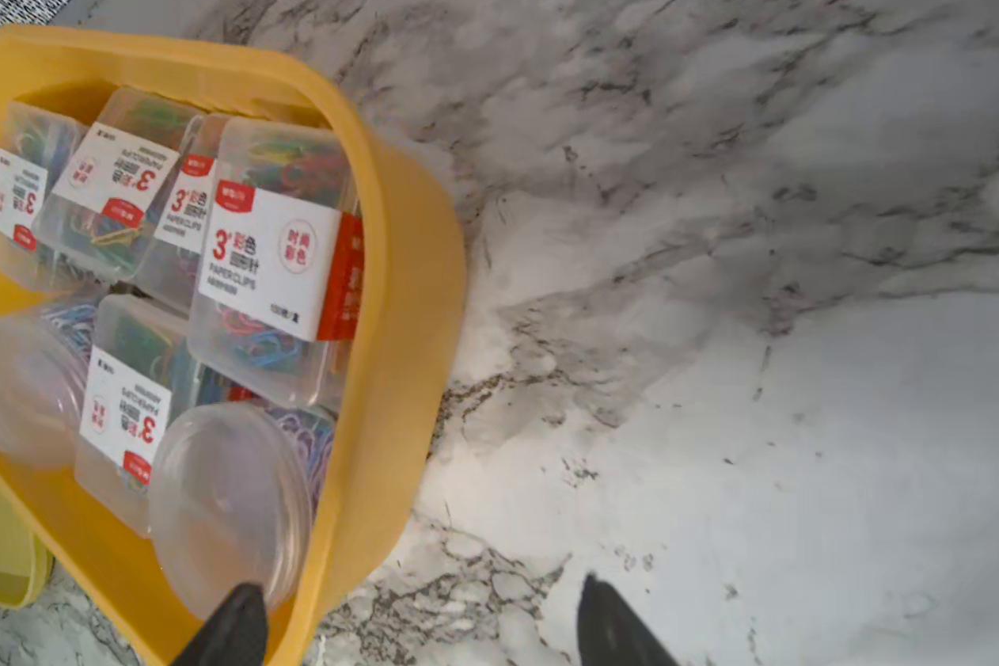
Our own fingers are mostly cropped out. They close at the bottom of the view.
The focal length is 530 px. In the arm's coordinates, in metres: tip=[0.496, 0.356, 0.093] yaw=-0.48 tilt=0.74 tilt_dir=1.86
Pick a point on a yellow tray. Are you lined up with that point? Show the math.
Yellow tray: at (54, 67)
Spot straight below the gripper: (563, 507)
Offset right in the picture: about -0.190 m
Offset up in the picture: about 0.149 m
Picture right, in the arm's axes = (cos(yaw), sin(yaw)) = (cos(-0.48), sin(-0.48)) = (0.887, -0.462)
Picture up, in the arm's axes = (-sin(yaw), cos(yaw)) = (0.462, 0.887)
Move = offset right * picture right + offset up * picture up = -0.190 * (0.887, -0.462) + 0.149 * (0.462, 0.887) = (-0.100, 0.220) m
New position = tip + move = (0.496, 0.356) + (-0.100, 0.220) = (0.396, 0.576) m
Distance to move = sqrt((-0.100)^2 + 0.220^2) = 0.242 m
Lined up (within 0.02 m)? 0.242 >= 0.02, so no
